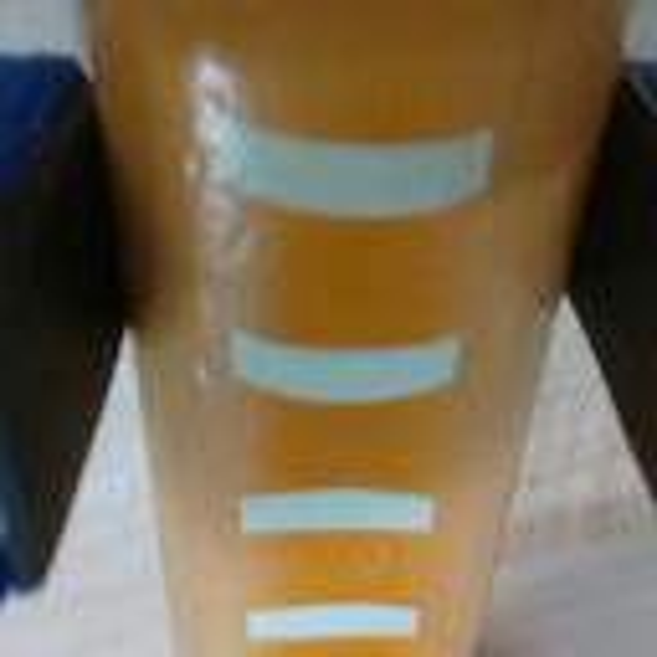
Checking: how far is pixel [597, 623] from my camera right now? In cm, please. 12.6
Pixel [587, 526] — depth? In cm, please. 11.2
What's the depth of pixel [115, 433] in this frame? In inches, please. 3.7
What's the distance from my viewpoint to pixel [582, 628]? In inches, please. 5.0
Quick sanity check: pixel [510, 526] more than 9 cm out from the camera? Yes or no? yes
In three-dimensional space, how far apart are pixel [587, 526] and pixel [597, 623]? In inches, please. 0.9
